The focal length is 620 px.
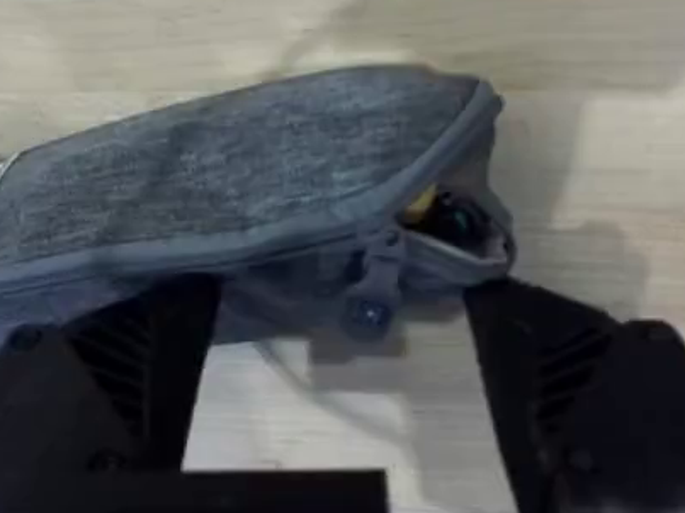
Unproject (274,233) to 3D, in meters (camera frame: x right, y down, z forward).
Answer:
(-0.021, -0.007, 0.194)

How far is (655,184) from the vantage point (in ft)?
0.78

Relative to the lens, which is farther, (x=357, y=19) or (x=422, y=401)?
(x=422, y=401)

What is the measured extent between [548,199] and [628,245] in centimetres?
3.6

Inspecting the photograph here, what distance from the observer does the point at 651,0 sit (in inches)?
8.79

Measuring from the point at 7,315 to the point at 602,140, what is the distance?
223mm

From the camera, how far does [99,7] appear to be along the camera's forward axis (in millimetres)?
245

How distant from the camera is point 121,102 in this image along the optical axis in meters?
0.25

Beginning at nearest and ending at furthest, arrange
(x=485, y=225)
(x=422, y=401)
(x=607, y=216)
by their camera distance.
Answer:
1. (x=485, y=225)
2. (x=607, y=216)
3. (x=422, y=401)

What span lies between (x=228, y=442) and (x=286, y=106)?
0.523 ft

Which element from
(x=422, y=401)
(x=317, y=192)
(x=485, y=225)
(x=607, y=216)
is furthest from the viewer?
(x=422, y=401)

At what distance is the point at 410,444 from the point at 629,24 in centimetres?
19.1

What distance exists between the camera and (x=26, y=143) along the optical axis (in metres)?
0.26

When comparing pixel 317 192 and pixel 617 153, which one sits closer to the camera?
pixel 317 192

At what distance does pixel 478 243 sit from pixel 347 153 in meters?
0.06

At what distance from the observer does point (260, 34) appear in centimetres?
24.0

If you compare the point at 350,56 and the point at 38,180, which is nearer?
the point at 38,180

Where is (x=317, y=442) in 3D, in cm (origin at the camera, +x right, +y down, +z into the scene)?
(-1.2, 8.4, 28.1)

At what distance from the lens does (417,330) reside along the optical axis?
0.26 metres

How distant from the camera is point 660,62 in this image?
228mm

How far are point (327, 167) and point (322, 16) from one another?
0.07 meters

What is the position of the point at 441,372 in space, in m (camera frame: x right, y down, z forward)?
(0.042, 0.050, 0.267)

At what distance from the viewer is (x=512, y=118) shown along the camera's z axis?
23.8cm
